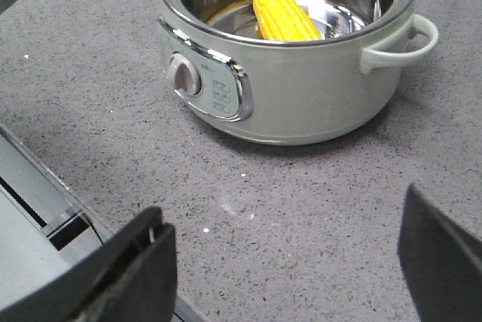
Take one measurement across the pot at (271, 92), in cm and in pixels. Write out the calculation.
Actual size ≈ 23.7 cm
Edges: (158, 31), (437, 31)
Apparent size = 437 − 158 = 279 px
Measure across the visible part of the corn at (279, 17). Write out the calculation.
Actual size ≈ 4.7 cm
Edges: (262, 33), (296, 3)
Apparent size = √((296 − 262)² + (33 − 3)²) = 45 px
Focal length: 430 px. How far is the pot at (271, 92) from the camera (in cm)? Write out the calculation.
Depth = focal length × actual size / apparent size = 430 × 23.7 / 279 = 36.5 cm
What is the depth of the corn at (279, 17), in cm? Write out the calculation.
Depth = focal length × actual size / apparent size = 430 × 4.7 / 45 = 44.9 cm
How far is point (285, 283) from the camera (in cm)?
33.2
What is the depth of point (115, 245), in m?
0.09
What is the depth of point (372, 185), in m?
0.40
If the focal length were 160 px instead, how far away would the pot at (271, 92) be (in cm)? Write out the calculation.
Depth = focal length × actual size / apparent size = 160 × 23.7 / 279 = 13.6 cm
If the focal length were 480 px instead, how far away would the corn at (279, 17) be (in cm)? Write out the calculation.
Depth = focal length × actual size / apparent size = 480 × 4.7 / 45 = 50.1 cm
